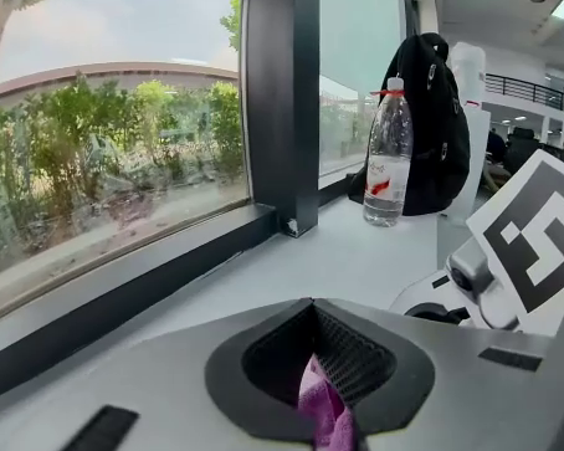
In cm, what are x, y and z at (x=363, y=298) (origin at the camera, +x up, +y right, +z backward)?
(-9.8, 10.3, -22.3)

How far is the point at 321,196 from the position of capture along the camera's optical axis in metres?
0.469

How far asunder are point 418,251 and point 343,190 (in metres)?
0.319

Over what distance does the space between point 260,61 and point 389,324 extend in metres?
0.378

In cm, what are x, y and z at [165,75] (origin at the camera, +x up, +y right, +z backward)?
(22.2, -18.7, -21.7)

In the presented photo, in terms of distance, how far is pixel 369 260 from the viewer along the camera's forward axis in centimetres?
28.7

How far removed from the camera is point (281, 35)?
0.679 feet

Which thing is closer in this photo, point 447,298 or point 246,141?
point 447,298

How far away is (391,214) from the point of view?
0.351m

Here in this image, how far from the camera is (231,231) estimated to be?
0.291 m

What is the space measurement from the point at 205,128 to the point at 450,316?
39.2 cm

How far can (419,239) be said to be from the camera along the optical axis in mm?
323

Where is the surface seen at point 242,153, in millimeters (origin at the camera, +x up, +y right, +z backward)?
(142, -80, -358)

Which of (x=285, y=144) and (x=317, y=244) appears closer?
(x=285, y=144)

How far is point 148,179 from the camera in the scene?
0.842 ft

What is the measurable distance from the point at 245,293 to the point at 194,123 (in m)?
0.278

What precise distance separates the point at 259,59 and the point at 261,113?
0.098m

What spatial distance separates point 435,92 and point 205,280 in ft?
1.841

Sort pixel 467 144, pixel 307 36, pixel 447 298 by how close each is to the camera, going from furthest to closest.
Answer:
pixel 467 144, pixel 307 36, pixel 447 298

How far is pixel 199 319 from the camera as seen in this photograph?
0.690 ft

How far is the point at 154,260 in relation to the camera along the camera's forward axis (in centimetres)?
22.7

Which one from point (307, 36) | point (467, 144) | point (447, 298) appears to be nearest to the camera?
point (447, 298)

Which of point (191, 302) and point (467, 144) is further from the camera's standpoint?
point (467, 144)
